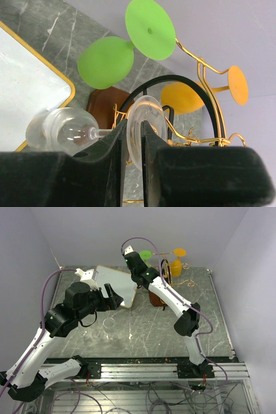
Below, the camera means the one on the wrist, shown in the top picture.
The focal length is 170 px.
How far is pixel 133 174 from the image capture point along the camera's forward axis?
18.07 inches

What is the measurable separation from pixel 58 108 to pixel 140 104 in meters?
0.162

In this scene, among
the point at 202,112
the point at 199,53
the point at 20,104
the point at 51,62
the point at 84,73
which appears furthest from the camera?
the point at 202,112

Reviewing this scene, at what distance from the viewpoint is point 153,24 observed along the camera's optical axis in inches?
7.87

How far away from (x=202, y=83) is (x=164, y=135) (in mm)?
123

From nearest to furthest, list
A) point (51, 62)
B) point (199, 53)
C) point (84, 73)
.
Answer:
point (84, 73) < point (51, 62) < point (199, 53)

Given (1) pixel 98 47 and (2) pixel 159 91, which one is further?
(2) pixel 159 91

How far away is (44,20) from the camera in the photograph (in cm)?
36.4

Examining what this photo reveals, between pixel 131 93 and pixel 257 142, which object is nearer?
pixel 131 93

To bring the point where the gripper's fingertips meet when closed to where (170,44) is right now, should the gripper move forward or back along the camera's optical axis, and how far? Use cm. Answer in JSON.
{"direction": "forward", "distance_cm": 6.3}

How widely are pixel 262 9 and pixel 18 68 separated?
0.434 metres

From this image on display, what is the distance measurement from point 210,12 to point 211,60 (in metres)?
0.182

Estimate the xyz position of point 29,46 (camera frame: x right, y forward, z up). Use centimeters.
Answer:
(-14.8, 22.3, 7.4)

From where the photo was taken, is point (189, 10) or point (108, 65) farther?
point (189, 10)

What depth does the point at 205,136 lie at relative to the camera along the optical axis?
27.60 inches

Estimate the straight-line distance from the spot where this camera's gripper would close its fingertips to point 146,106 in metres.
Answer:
0.018

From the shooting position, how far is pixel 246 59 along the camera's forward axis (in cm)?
46.7

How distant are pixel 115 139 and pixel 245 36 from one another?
17.11 inches

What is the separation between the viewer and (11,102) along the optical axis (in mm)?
236

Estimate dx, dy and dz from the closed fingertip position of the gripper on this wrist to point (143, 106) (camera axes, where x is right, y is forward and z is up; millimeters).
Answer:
(5, 8, 13)

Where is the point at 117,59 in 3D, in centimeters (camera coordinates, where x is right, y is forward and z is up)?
(-3.6, 25.4, 6.4)

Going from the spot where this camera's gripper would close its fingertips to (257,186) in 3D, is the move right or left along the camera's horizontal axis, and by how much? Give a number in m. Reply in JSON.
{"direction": "right", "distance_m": 0.024}

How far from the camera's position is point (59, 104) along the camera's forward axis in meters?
0.258

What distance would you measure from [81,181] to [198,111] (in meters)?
0.706

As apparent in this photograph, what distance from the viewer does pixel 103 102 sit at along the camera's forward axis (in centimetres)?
40.9

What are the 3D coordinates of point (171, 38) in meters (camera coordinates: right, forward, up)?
(0.038, 0.215, 0.081)

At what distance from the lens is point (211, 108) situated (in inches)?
8.93
